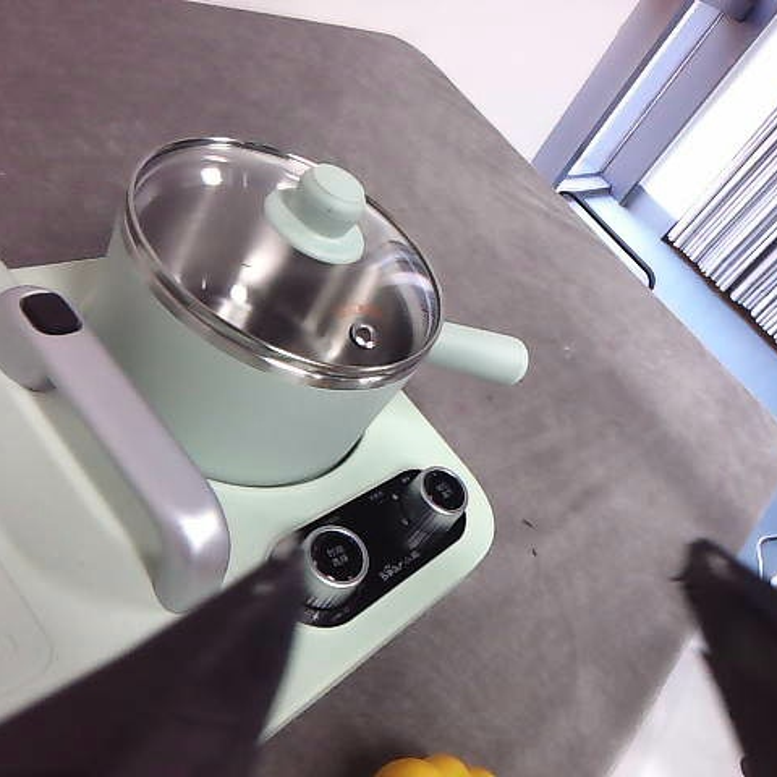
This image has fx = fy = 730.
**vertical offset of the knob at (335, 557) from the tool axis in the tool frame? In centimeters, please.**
Down: 12.6 centimeters.

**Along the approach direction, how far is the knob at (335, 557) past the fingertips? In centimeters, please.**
19.3 centimeters.

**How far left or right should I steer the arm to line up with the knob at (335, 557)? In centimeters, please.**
Left: 7.8 centimeters.

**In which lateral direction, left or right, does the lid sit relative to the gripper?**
Left.

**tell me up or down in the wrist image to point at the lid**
Up.

